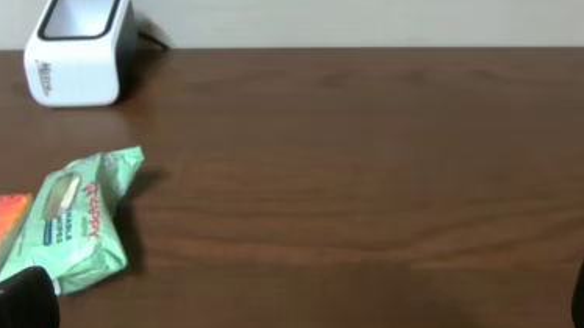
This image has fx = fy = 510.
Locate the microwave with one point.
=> no microwave in view
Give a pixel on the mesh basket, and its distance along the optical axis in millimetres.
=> no mesh basket in view
